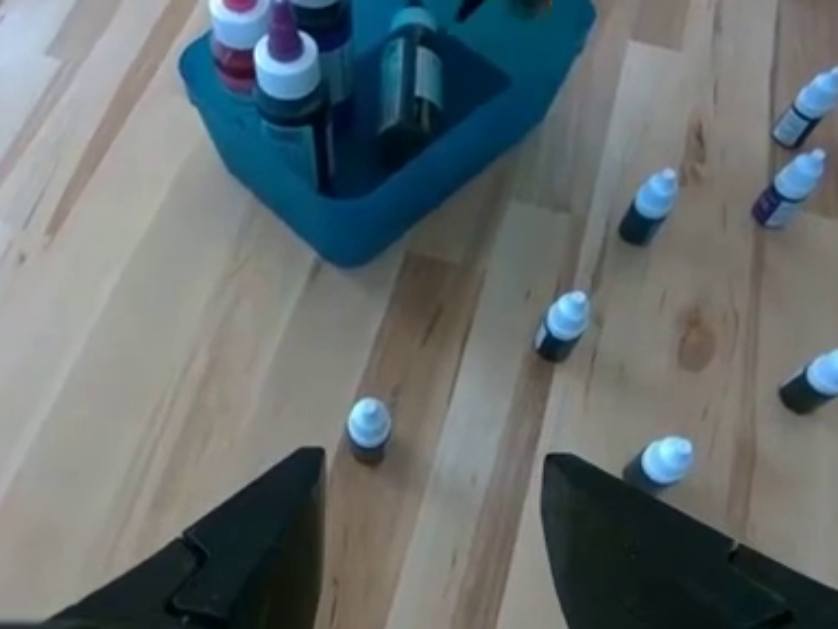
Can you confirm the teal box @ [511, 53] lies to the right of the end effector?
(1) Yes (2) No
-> (1)
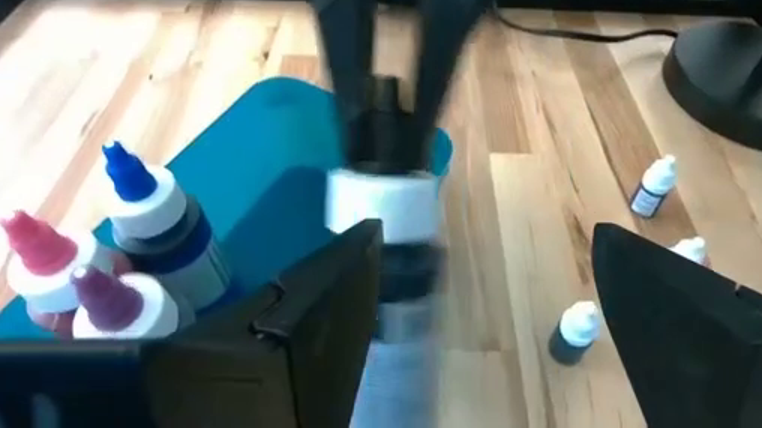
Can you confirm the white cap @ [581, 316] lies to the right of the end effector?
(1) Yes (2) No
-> (1)
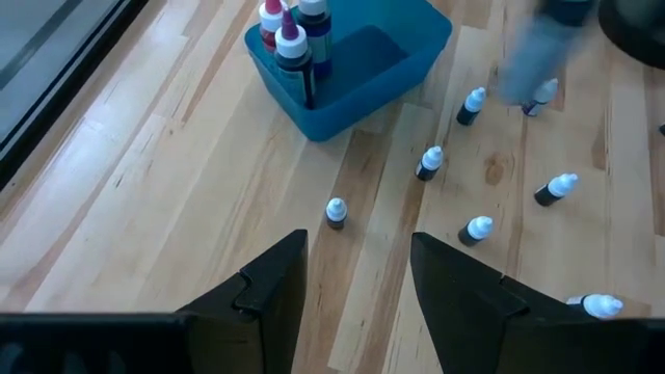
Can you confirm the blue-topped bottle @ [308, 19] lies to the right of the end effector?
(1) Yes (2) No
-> (2)
